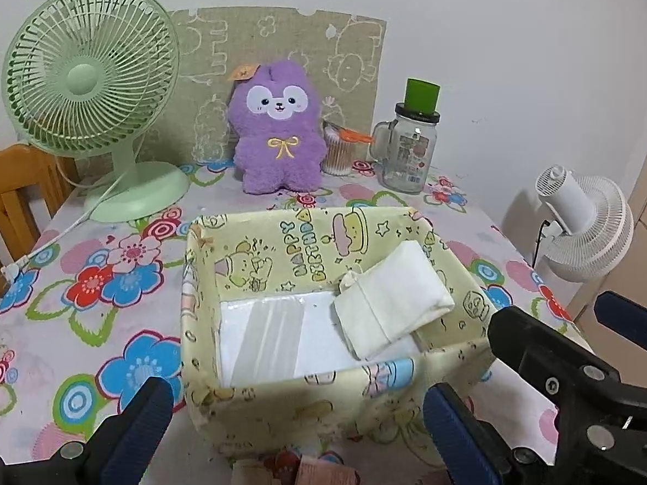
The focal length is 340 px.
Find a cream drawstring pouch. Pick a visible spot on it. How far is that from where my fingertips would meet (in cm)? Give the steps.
Where the fingertips would meet: pixel (295, 376), depth ~ 13.1 cm
Cream drawstring pouch: pixel (393, 302), depth ~ 25.0 cm
Ahead = object depth - fingertip depth = 25.0 - 13.1 = 11.9 cm
Right of the fingertips ~ 7.5 cm
Down from the fingertips ~ -2.4 cm
Straight-line distance = sqrt(ahead**2 + right**2 + down**2) = sqrt(11.9**2 + 7.5**2 + (-2.4)**2) = 14.3 cm
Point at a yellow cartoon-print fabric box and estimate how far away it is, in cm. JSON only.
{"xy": [329, 402], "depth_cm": 15.7}
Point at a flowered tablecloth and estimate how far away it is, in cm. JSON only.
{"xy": [74, 321], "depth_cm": 28.7}
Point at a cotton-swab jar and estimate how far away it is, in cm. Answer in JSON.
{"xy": [339, 151], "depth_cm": 51.9}
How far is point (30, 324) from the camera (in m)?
0.28
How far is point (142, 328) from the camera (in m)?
0.29
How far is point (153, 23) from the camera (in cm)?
25.0
